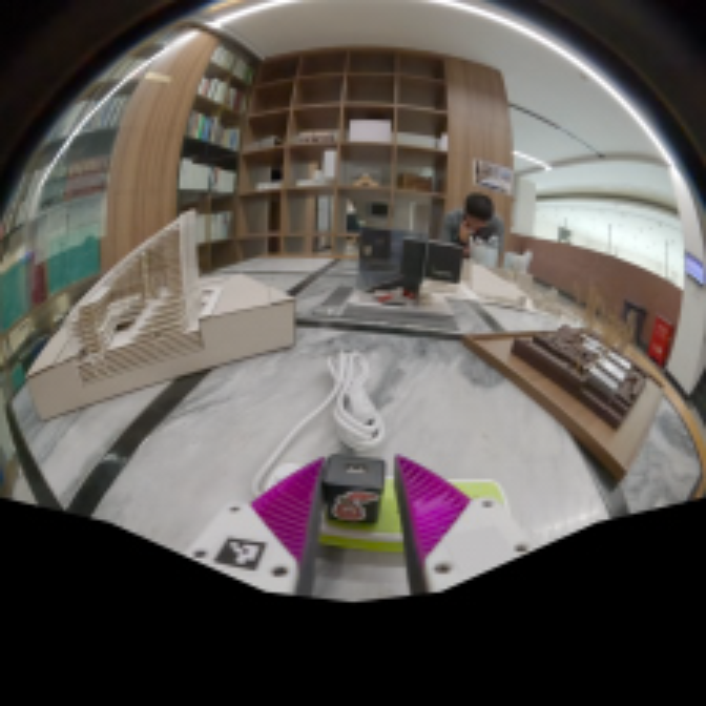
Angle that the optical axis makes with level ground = 27°
